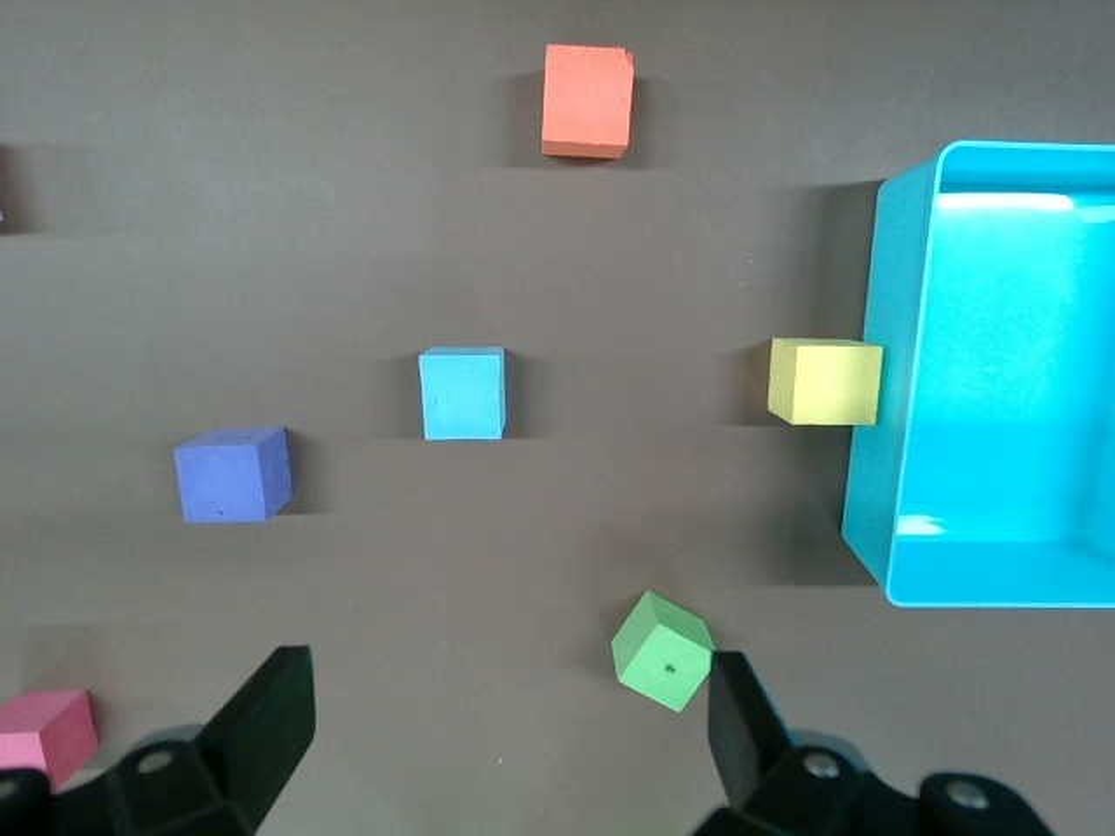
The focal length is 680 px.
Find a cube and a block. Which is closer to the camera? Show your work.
Cube: pixel (234, 471), depth ≈ 50.1 cm
Block: pixel (589, 79), depth ≈ 44.8 cm
Depths: 44.8 < 50.1
Closer: block
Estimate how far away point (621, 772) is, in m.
0.633
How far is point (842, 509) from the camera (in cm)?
58.2
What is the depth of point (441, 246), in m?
0.527
